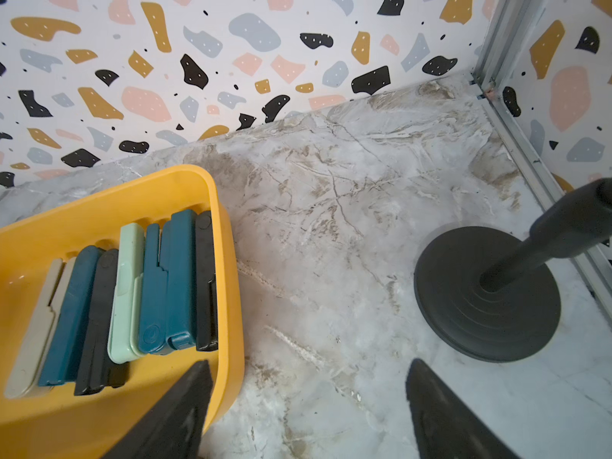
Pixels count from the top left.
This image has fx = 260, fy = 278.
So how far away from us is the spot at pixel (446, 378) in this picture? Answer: It's roughly 21.7 cm from the lens.
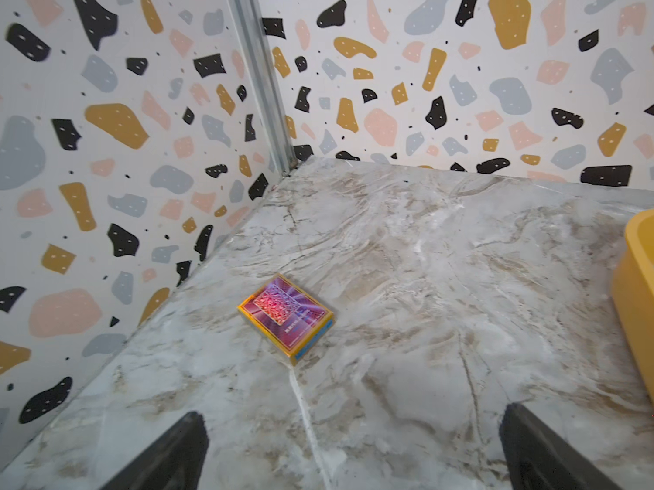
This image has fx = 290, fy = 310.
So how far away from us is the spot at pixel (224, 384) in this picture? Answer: It's roughly 27.7 cm from the lens.
